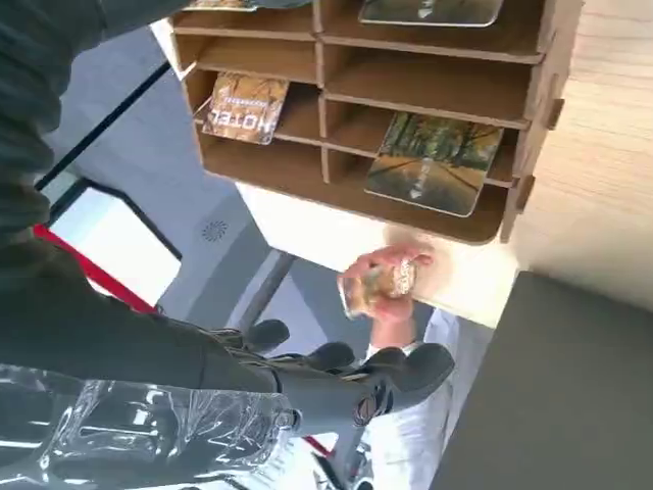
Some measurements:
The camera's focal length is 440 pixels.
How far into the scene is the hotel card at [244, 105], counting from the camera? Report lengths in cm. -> Around 25.0 cm.
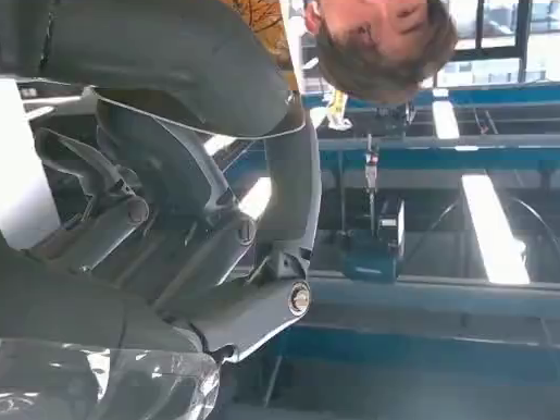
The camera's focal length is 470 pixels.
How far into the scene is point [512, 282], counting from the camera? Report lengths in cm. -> Around 193.5 cm.
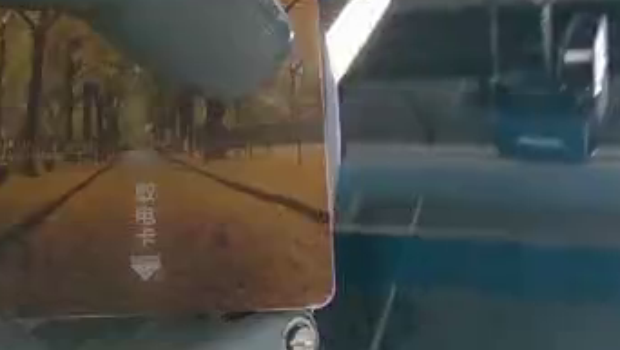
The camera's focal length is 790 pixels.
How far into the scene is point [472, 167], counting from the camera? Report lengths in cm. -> Around 218.0 cm.
